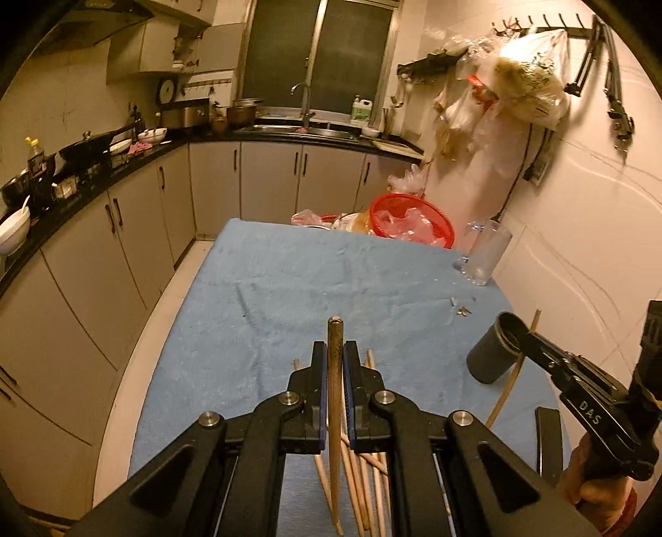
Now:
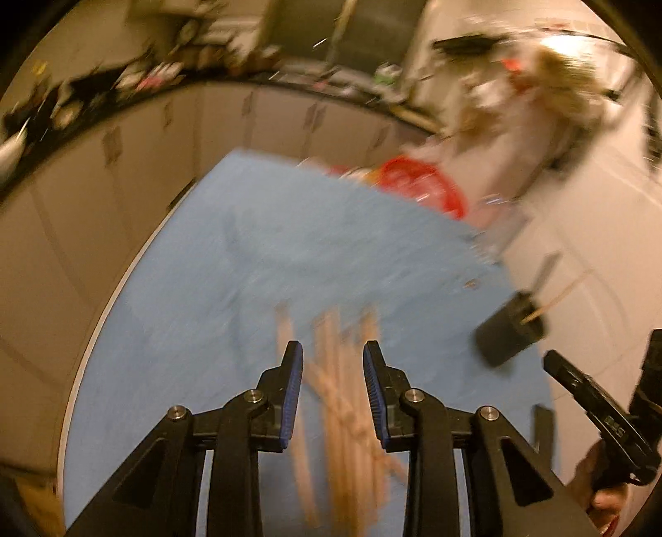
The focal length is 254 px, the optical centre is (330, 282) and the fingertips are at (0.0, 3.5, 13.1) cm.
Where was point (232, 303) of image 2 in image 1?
[254, 365]
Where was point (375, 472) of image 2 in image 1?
[383, 485]
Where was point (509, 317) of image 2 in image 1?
[497, 335]
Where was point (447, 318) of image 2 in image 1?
[443, 347]
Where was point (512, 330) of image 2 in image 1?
[501, 347]
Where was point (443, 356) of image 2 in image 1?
[443, 381]
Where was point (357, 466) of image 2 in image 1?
[366, 479]
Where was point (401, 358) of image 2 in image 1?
[404, 389]
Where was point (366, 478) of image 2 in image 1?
[375, 490]
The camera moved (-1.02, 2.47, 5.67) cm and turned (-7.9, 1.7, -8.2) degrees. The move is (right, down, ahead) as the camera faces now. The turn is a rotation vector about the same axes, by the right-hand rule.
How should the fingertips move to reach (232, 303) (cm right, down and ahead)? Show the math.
In image 1: (254, 365)
Lens distortion: too large to triangulate
Estimated depth ≈ 25.5 cm
Right of the camera ≈ -10.4 cm
Down from the camera ≈ 2.2 cm
From the fingertips = (right, down, depth) - fingertips = (-10.4, 2.2, 25.5) - (0.0, 3.5, 13.1) = (-10.4, -1.3, 12.4) cm
If I closed now, would that point be between the fingertips? no
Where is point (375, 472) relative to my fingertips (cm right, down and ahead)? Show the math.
In image 1: (383, 485)
Lens distortion: too large to triangulate
Estimated depth ≈ 18.5 cm
Right of the camera ≈ 4.2 cm
Down from the camera ≈ 17.7 cm
From the fingertips = (right, down, depth) - fingertips = (4.2, 17.7, 18.5) - (0.0, 3.5, 13.1) = (4.2, 14.2, 5.4) cm
If I closed now, would that point be between the fingertips? no
